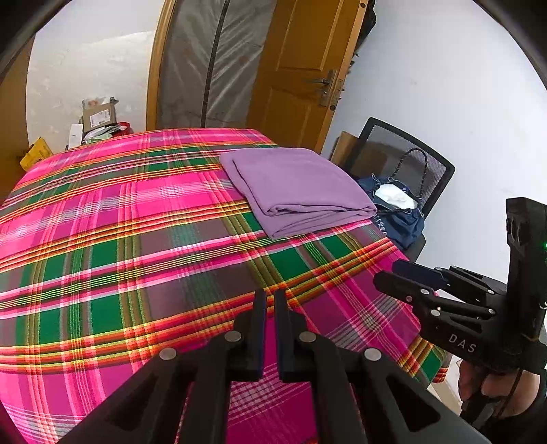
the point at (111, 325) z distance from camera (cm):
12.6
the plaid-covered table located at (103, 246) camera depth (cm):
17.9
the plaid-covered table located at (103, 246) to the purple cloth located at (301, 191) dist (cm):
25.7
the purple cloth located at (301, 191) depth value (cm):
27.0
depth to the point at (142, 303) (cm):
15.2
